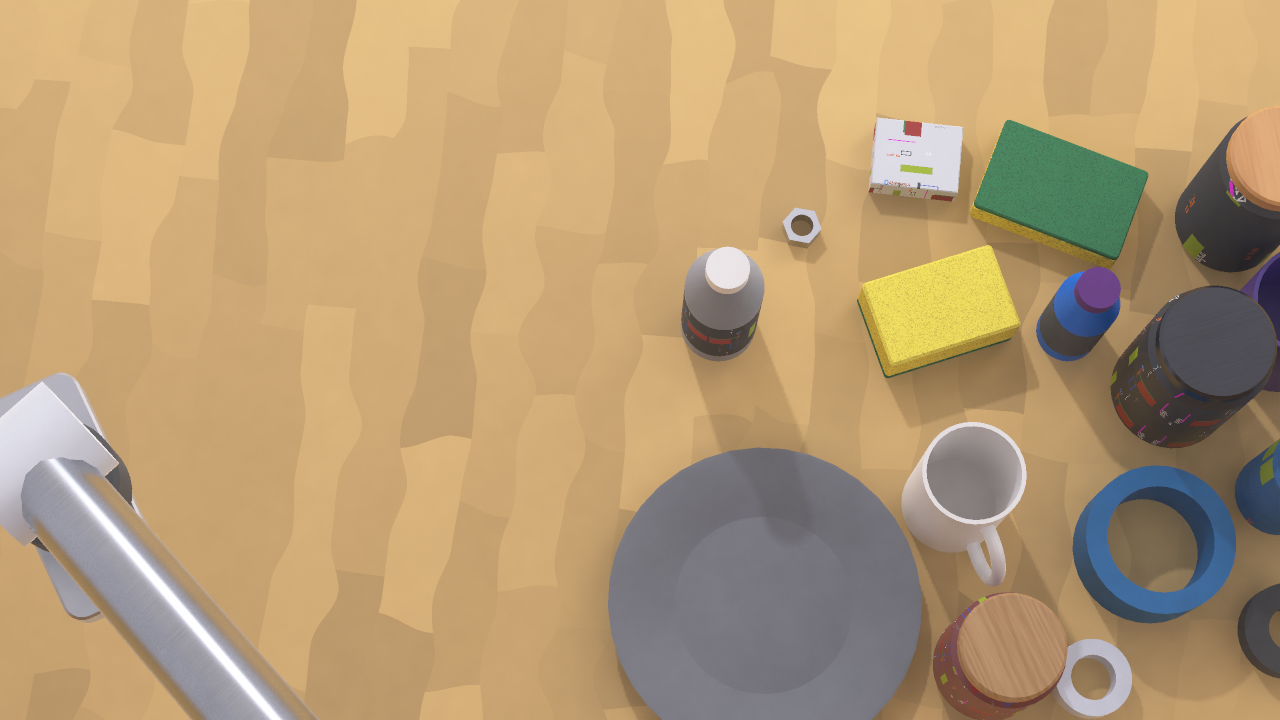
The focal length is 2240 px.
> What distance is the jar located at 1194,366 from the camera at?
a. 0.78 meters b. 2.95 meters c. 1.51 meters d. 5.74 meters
c
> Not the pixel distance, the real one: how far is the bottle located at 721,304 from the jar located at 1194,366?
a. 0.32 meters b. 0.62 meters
a
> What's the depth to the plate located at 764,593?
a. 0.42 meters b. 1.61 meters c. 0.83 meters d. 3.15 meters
b
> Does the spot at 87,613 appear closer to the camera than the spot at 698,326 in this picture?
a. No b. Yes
b
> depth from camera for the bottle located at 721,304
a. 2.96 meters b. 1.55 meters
b
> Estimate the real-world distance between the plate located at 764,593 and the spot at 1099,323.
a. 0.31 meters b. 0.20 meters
a
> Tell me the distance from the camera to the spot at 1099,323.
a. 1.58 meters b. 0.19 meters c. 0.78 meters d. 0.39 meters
a
